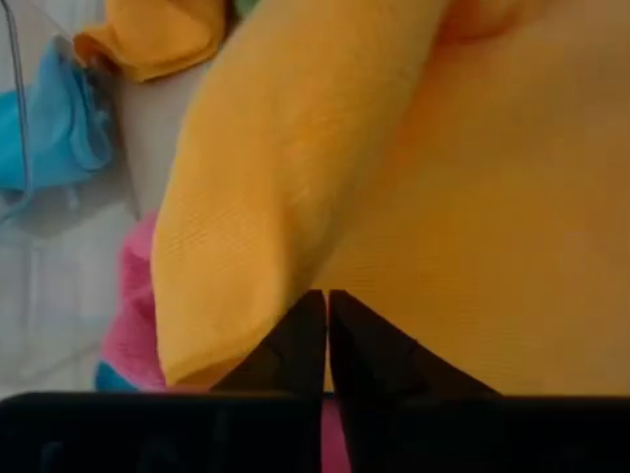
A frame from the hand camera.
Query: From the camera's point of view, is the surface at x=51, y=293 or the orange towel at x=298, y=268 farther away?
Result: the surface at x=51, y=293
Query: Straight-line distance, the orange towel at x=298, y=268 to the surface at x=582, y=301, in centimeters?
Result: 12.1 centimetres
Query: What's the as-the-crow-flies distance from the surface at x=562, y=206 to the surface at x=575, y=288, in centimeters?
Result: 3.3 centimetres
